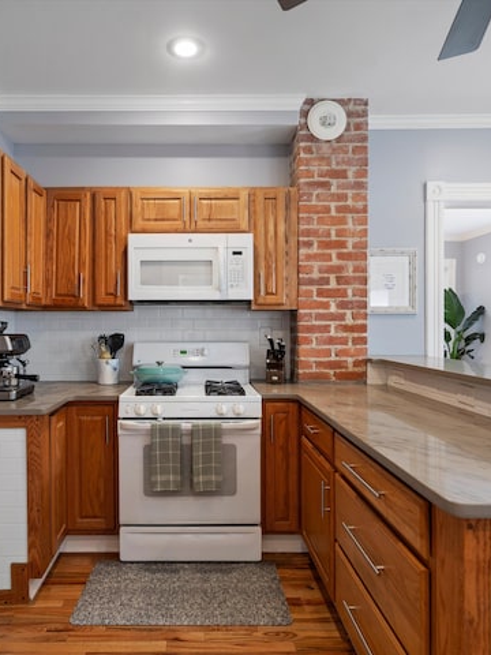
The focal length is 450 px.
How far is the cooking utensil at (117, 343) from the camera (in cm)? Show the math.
Edge pixels: (116, 332), (116, 358)
Physical size ≈ 17.9 cm
Size in pixels = 358 - 332 = 26 px
Depth = focal length × physical size / size in pixels = 450 × 17.9 / 26 = 309.8 cm
